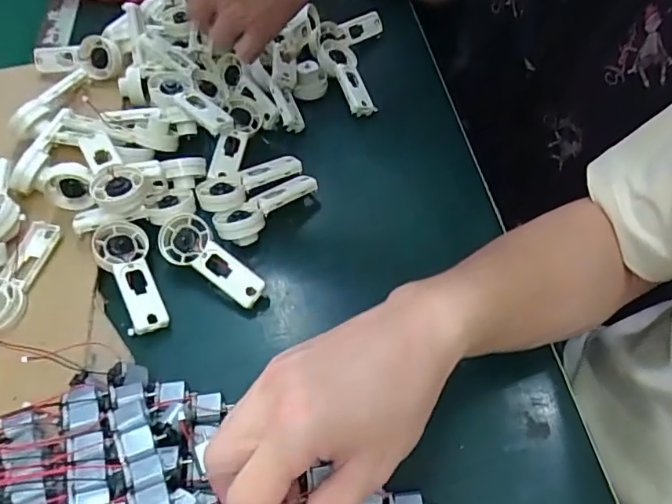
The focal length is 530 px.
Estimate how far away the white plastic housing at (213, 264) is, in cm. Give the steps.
Edges: (166, 221), (253, 308)
Real size ≈ 9.3 cm
Size in the image = √((253 - 166)² + (308 - 221)²) = 123 px
Distance from the camera = focal length × real size / size in the image = 530 × 9.3 / 123 = 40.1 cm
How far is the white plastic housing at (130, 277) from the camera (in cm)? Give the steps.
Edges: (112, 221), (148, 333)
Real size ≈ 8.7 cm
Size in the image = √((148 - 112)² + (333 - 221)²) = 118 px
Distance from the camera = focal length × real size / size in the image = 530 × 8.7 / 118 = 39.1 cm
